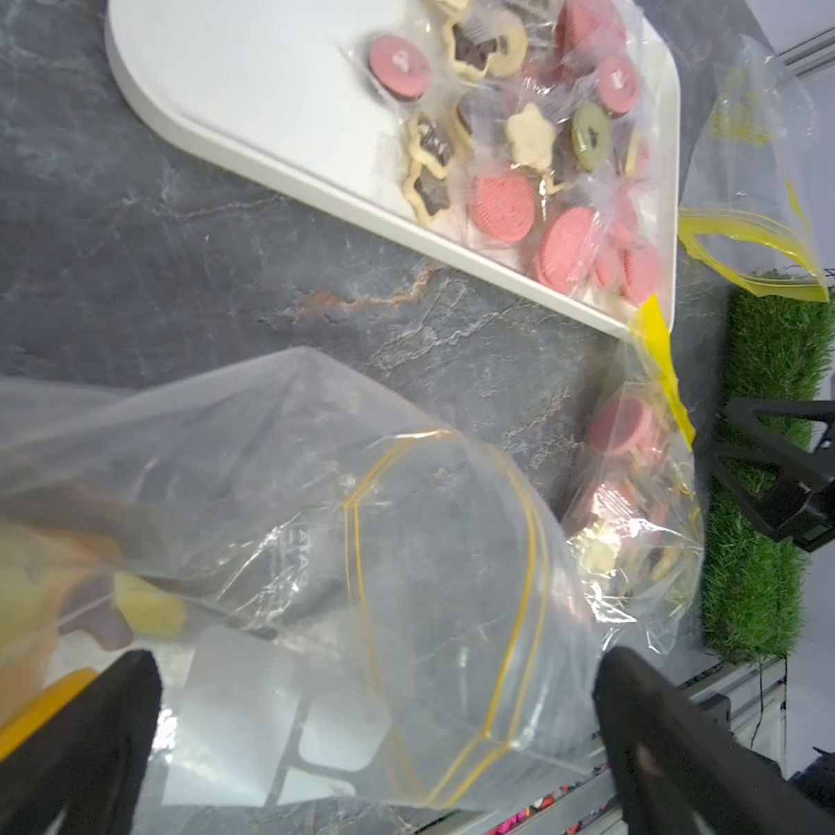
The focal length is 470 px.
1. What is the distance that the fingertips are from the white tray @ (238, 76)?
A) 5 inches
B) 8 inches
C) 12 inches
B
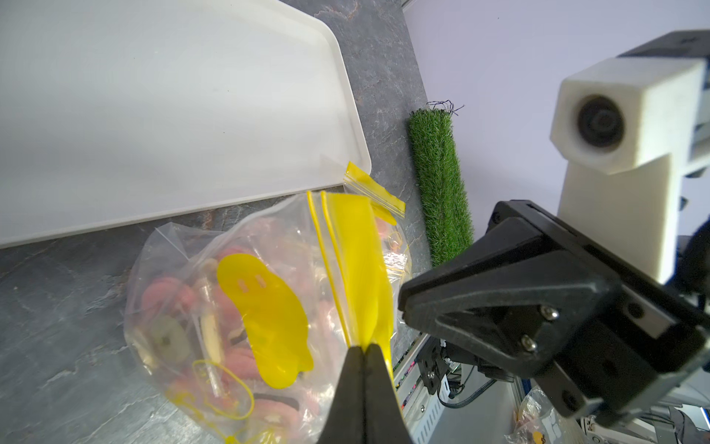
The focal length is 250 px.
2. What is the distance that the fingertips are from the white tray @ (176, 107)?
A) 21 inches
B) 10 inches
B
